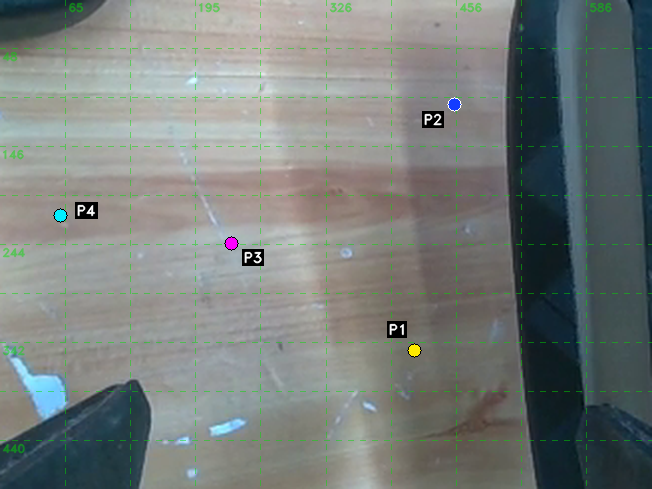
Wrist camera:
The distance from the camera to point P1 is 206 millimeters.
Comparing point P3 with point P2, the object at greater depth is point P2.
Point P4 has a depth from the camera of 175 millimeters.
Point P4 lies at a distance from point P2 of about 113 millimeters.
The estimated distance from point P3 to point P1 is 57 millimeters.
